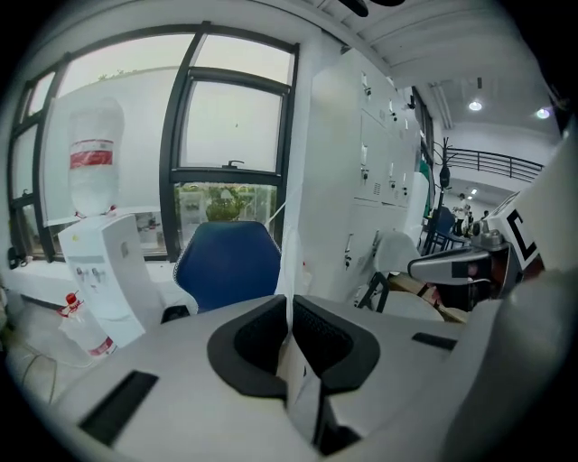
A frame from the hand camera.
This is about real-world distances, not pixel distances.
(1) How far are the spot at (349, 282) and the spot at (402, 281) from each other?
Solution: Around 0.93 metres.
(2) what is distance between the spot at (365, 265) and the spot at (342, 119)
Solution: Around 0.96 metres.
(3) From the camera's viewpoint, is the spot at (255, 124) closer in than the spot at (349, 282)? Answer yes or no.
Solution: No.
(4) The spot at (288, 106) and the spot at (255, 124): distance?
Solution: Around 0.37 metres.
